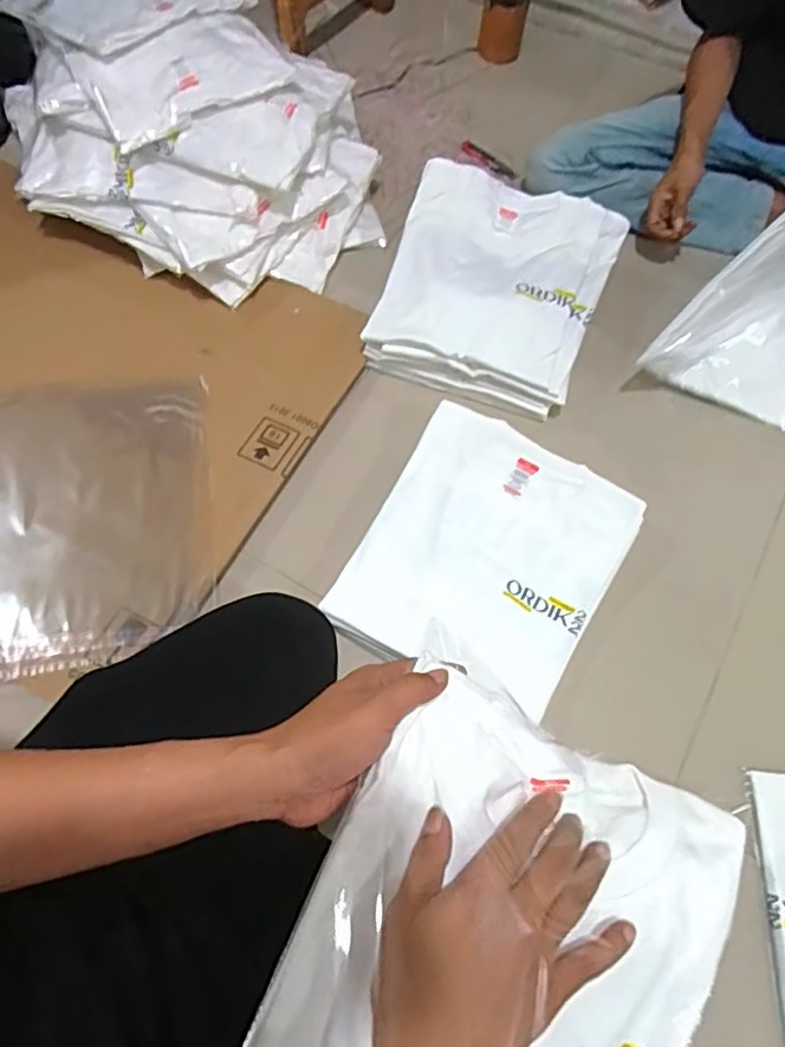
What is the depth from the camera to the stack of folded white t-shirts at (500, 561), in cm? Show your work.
Edges: (511, 428), (385, 655)
Real span parallel to the image plane ≈ 32.3 cm
Apparent span = sqrt((511 - 385)^2 + (655 - 428)^2) = 260 px
Focal length ≈ 660 px
Depth = focal length * real span / apparent span = 660 * 32.3 / 260 = 82.0 cm
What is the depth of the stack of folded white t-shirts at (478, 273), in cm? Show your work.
Edges: (553, 194), (479, 398)
Real span parallel to the image plane ≈ 31.9 cm
Apparent span = sqrt((553 - 479)^2 + (398 - 194)^2) = 217 px
Depth = focal length * real span / apparent span = 660 * 31.9 / 217 = 97.0 cm
